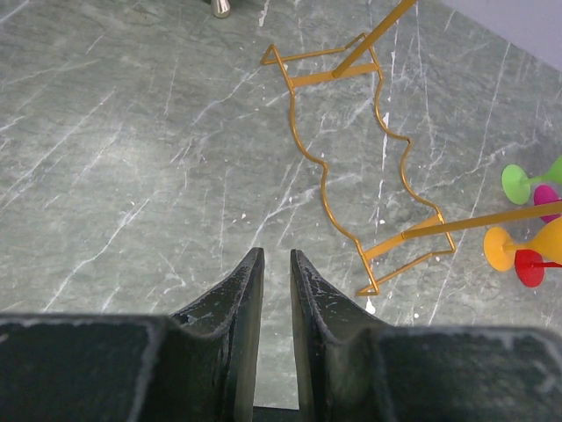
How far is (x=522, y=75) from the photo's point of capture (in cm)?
68.7

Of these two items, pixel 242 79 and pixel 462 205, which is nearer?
pixel 242 79

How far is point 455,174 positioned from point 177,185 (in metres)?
0.44

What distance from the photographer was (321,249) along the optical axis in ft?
1.47

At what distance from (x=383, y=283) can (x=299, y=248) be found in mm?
135

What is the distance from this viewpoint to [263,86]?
46.0 centimetres

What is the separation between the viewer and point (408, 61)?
57.1 cm

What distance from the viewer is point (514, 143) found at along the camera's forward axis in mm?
638

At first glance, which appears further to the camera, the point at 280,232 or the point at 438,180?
the point at 438,180

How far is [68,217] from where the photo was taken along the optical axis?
350mm

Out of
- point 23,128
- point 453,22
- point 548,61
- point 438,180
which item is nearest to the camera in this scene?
point 23,128

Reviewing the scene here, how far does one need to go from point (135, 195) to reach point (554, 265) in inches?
26.39

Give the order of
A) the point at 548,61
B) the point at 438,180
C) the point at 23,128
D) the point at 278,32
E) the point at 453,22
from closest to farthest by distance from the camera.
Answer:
the point at 23,128, the point at 278,32, the point at 438,180, the point at 453,22, the point at 548,61

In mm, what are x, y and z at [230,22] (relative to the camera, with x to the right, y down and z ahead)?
(-67, -257, 459)

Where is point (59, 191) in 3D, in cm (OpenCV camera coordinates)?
(-22.8, -2.3, 35.0)

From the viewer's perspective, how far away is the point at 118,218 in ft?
1.20

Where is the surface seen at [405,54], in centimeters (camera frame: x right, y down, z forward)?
(21.0, -26.7, 57.1)

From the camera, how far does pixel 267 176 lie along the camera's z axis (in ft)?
1.44

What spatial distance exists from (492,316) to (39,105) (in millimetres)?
678

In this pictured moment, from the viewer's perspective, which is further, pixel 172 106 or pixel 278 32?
pixel 278 32

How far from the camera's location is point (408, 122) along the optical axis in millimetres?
546

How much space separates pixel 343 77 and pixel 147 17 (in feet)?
0.91

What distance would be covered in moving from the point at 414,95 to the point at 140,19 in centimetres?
42.2
